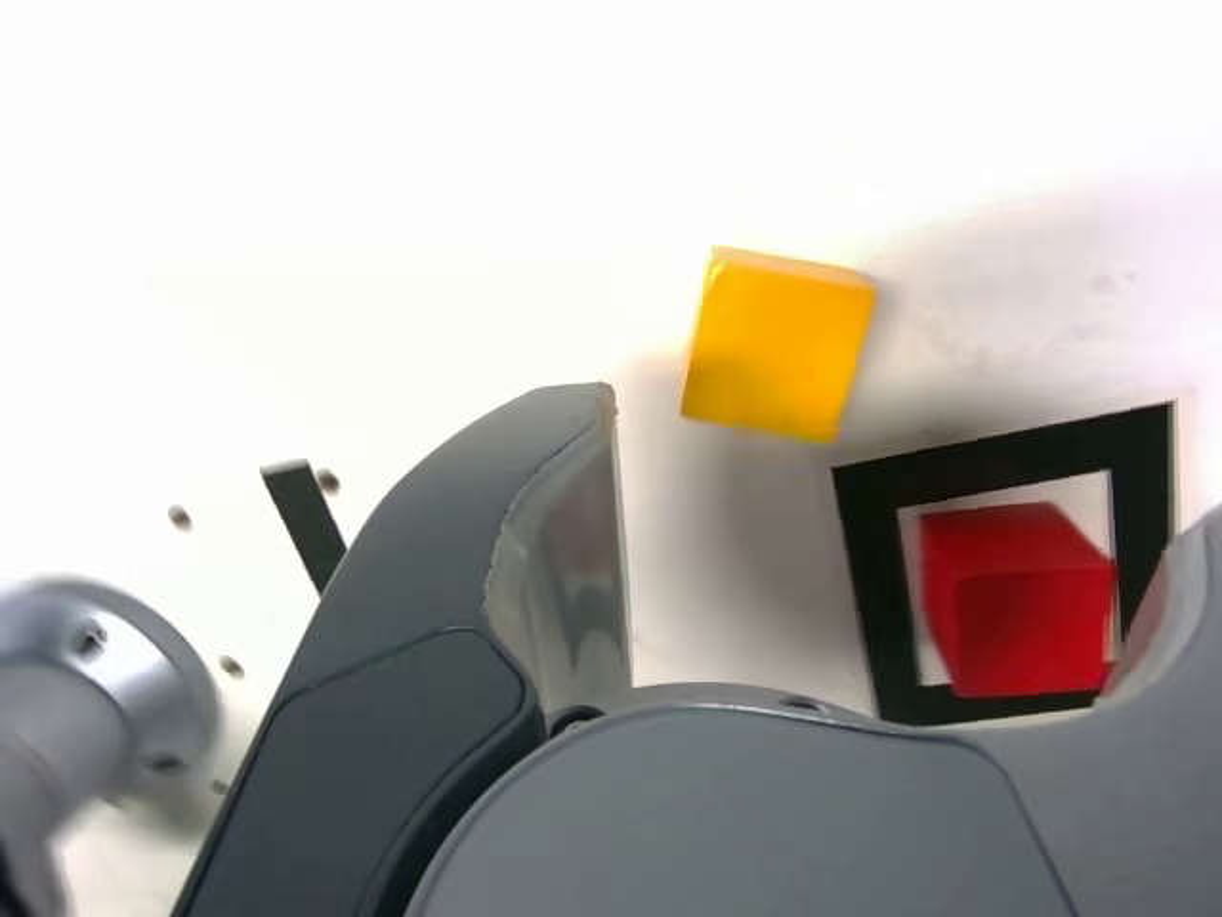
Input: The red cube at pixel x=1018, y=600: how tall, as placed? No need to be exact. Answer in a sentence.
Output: The red cube at pixel x=1018, y=600 rises 39 mm from the table.
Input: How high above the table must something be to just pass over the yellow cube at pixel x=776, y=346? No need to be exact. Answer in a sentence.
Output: The top of the yellow cube at pixel x=776, y=346 is 40 mm above the table.
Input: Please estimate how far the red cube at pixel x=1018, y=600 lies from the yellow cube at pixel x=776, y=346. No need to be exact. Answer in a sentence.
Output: The actual distance between the red cube at pixel x=1018, y=600 and the yellow cube at pixel x=776, y=346 is close to 99 mm.
